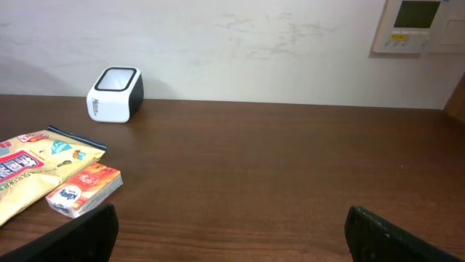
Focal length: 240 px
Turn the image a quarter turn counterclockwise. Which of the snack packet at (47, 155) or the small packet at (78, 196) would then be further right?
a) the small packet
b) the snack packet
a)
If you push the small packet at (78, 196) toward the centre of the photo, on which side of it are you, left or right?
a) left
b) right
a)
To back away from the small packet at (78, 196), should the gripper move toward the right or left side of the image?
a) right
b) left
a)
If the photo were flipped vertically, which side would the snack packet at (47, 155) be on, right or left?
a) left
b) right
a)
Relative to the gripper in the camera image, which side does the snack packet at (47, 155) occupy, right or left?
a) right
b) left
b)
